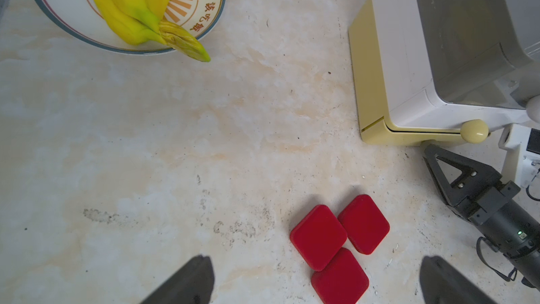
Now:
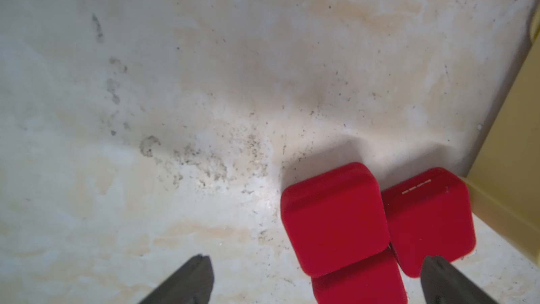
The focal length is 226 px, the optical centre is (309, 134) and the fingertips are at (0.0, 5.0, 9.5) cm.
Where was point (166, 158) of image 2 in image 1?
[226, 232]
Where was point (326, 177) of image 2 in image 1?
[304, 217]
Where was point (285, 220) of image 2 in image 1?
[294, 241]
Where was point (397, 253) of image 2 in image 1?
[353, 241]
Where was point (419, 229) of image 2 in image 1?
[358, 224]
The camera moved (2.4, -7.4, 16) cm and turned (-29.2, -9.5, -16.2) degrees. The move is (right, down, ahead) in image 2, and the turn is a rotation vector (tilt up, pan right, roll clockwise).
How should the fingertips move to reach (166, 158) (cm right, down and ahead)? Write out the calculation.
Match in image 1: (226, 232)
Lens distortion: small
Without the rotation = (226, 232) rotated by (29.2, 9.5, 16.2) degrees = (264, 92)
Disparity in x = 264 - 166 = 98 px
Pixels from centre = 264 - 309 = -45 px
Depth = (focal length · move right - pixels from centre · move ahead) / disparity = (226 · 2.4 - (-45) · 16) / 98 = (542.4 - (-720)) / 98 = 1262.4 / 98 = 12.9 cm
Right of the camera = (x - centre x) · depth / focal length = (166 - 309) · 12.9 / 226 = -8.2 cm
Down from the camera = (y - centre y) · depth / focal length = (158 - 134) · 12.9 / 226 = 1.4 cm
From the fingertips = (right, down, depth) - fingertips = (-8.2, 1.4, 12.9) - (0.0, 5.0, 9.5) = (-8.2, -3.6, 3.4) cm
Is that point where the fingertips would close? no
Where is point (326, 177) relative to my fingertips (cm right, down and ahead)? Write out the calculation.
Match in image 1: (304, 217)
Lens distortion: small, but non-square pixels can throw off triangulation
Depth by eye ≈ 13.8 cm
Right of the camera = (x - centre x) · depth / focal length = (326 - 309) · 13.8 / 226 = 1.0 cm
Down from the camera = (y - centre y) · depth / focal length = (177 - 134) · 13.8 / 226 = 2.6 cm
From the fingertips = (right, down, depth) - fingertips = (1.0, 2.6, 13.8) - (0.0, 5.0, 9.5) = (1.0, -2.4, 4.3) cm
Is that point where the fingertips would close? no
